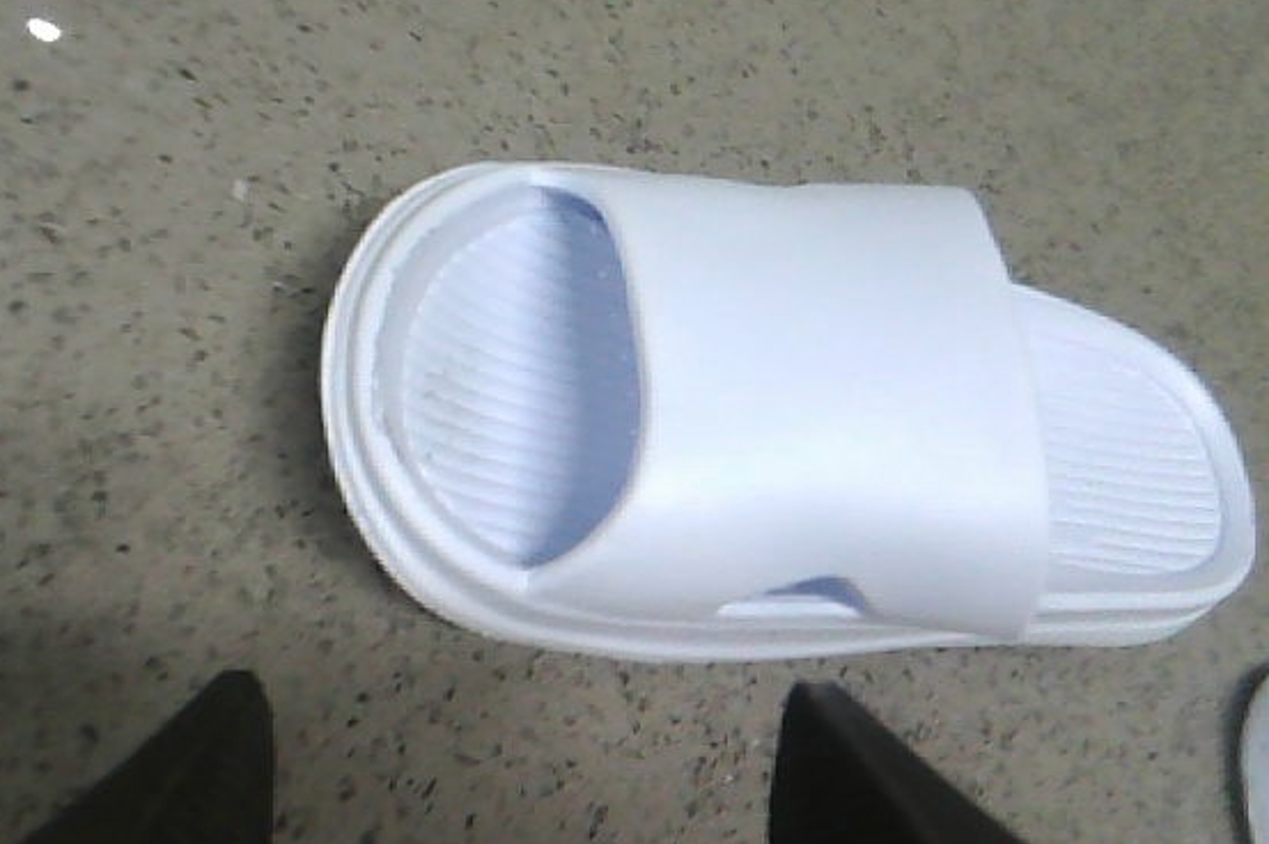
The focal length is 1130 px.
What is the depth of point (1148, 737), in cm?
28.4
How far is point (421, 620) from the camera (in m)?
0.20
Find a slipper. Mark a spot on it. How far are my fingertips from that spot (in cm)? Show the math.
Where the fingertips would meet: at (532, 757), depth ≈ 11.6 cm
Slipper: at (664, 418), depth ≈ 18.7 cm
Ahead = object depth − fingertip depth = 18.7 − 11.6 = 7.1 cm
Right of the fingertips ≈ 2.2 cm
Down from the fingertips ≈ -3.6 cm
Distance = √(ahead² + right² + down²) = √(7.1² + 2.2² + (-3.6)²) = 8.3 cm
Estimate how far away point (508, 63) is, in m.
0.26
